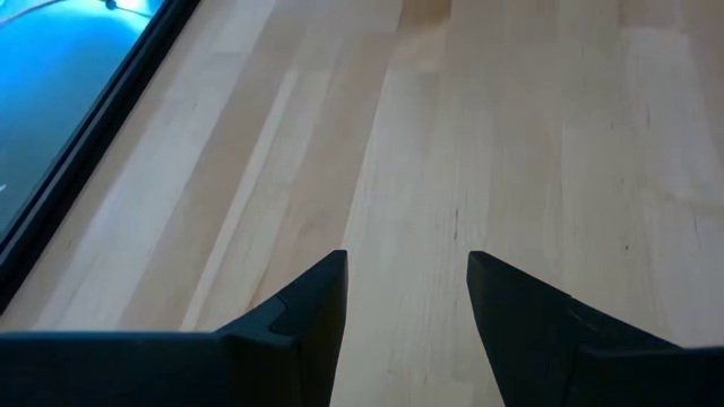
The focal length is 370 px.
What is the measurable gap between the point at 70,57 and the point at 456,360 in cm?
49.7

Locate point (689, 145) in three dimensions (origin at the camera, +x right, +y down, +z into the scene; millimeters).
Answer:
(218, -42, 243)

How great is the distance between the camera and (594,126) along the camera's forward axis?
0.261 metres

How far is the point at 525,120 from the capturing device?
27.3 cm

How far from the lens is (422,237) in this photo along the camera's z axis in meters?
0.243

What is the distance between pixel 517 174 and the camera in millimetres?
253

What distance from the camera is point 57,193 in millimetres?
297

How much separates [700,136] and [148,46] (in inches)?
18.73

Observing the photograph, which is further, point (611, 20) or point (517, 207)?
point (611, 20)

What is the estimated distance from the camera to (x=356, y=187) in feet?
0.883

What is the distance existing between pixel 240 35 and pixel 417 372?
14.02 inches

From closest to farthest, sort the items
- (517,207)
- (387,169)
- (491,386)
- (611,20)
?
(491,386), (517,207), (387,169), (611,20)

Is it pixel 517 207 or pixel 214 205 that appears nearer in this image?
pixel 517 207

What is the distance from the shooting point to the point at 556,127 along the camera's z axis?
10.47 inches

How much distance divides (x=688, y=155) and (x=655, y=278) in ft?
0.308

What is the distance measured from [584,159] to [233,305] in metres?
0.258

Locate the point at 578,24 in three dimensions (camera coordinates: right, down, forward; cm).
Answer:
(18.2, -15.6, 30.9)

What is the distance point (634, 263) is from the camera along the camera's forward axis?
21.5 centimetres

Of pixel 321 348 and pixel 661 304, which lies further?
pixel 661 304

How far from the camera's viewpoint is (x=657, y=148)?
0.246 metres

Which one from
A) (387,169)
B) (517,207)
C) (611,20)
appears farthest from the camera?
(611,20)

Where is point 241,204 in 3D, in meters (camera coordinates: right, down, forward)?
(-0.094, -0.002, 0.278)

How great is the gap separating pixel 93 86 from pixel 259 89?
0.189 metres
